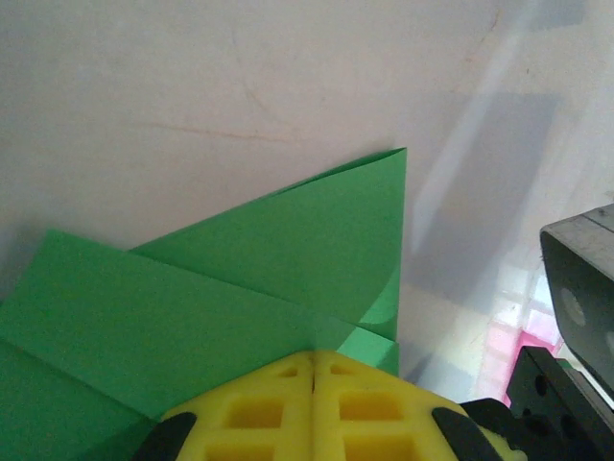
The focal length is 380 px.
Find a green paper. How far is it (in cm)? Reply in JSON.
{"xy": [152, 333], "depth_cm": 5.9}
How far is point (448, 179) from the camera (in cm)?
12.4
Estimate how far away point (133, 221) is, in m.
0.053
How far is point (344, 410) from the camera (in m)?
0.072
